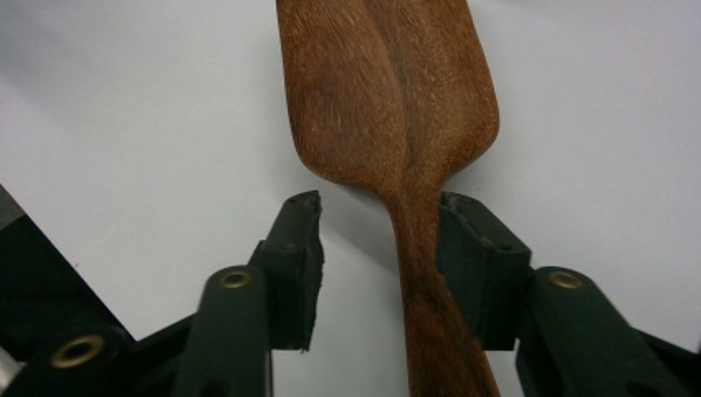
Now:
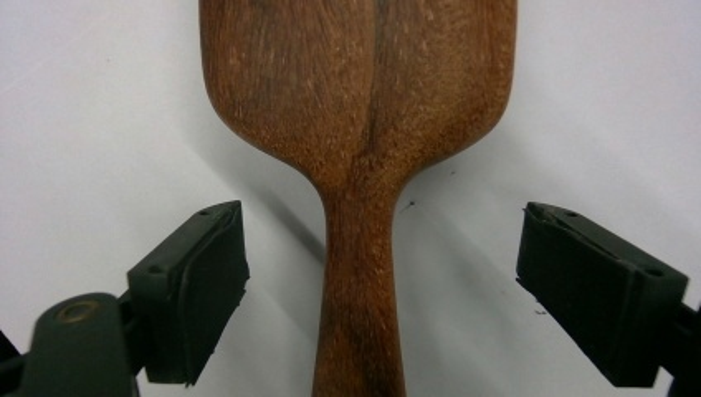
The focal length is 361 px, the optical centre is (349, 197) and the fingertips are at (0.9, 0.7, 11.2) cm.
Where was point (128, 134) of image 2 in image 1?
[236, 205]
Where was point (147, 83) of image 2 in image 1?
[246, 169]
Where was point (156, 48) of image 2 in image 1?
[249, 147]
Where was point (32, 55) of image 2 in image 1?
[170, 166]
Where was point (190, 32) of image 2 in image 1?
[271, 132]
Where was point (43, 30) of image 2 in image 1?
[177, 150]
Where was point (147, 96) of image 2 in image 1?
[247, 178]
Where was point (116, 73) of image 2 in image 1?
[225, 167]
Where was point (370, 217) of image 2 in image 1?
[423, 209]
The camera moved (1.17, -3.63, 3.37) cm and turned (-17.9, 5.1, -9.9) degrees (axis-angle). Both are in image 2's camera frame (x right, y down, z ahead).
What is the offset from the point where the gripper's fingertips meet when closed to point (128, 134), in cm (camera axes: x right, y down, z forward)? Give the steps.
Same point in image 1: (236, 205)
Lens distortion: small
Without the rotation = (236, 205) rotated by (17.9, -5.1, 9.9) degrees = (203, 63)
Shift in x = 203 − 128 = 75 px
Pixels from centre = 203 − 349 = -146 px
Depth = (focal length × move right − pixels from centre × move ahead) / shift = (361 × 1.17 − (-146) × 3.37) / 75 = (422.37 − (-492.02)) / 75 = 914.39 / 75 = 12.2 cm
Right of the camera = (x − centre x) × depth / focal length = (128 − 349) × 12.2 / 361 = -7.5 cm
Down from the camera = (y − centre y) × depth / focal length = (134 − 197) × 12.2 / 361 = -2.1 cm
From the fingertips = (right, down, depth) − fingertips = (-7.5, -2.1, 12.2) − (0.9, 0.7, 11.2) = (-8.4, -2.8, 1.0) cm
Between the fingers? no
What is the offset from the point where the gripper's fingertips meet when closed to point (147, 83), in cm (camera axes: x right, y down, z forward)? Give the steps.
Same point in image 1: (246, 169)
Lens distortion: small
Without the rotation = (246, 169) rotated by (17.9, -5.1, 9.9) degrees = (217, 23)
Shift in x = 217 − 147 = 70 px
Pixels from centre = 217 − 349 = -132 px
Depth = (focal length × move right − pixels from centre × move ahead) / shift = (361 × 1.17 − (-132) × 3.37) / 70 = (422.37 − (-444.84)) / 70 = 867.21 / 70 = 12.4 cm
Right of the camera = (x − centre x) × depth / focal length = (147 − 349) × 12.4 / 361 = -6.9 cm
Down from the camera = (y − centre y) × depth / focal length = (83 − 197) × 12.4 / 361 = -3.9 cm
From the fingertips = (right, down, depth) − fingertips = (-6.9, -3.9, 12.4) − (0.9, 0.7, 11.2) = (-7.8, -4.6, 1.2) cm
Between the fingers? no
